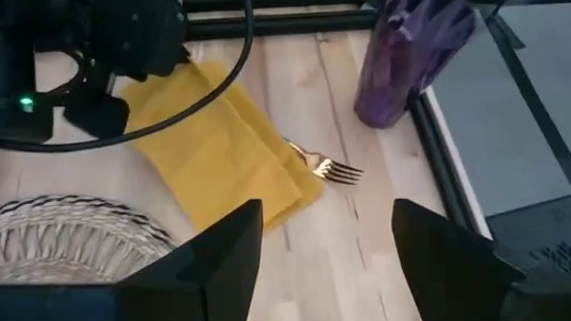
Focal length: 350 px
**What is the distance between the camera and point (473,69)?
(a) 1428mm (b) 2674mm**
a

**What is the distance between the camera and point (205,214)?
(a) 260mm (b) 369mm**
b

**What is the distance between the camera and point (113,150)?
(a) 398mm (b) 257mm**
a

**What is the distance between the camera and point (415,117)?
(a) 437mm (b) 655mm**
a

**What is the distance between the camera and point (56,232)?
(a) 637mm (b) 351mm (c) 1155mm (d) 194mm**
b

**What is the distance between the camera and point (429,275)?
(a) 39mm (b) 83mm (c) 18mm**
b

